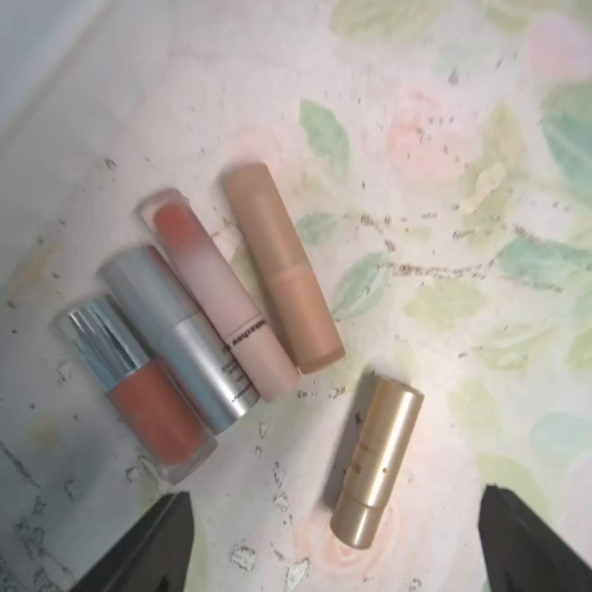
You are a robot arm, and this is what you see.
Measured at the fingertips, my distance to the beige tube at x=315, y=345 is 64 millimetres.
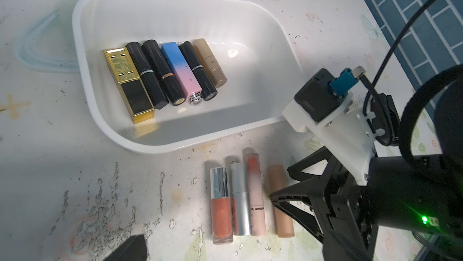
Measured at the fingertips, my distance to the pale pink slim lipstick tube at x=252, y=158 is 154 millimetres.
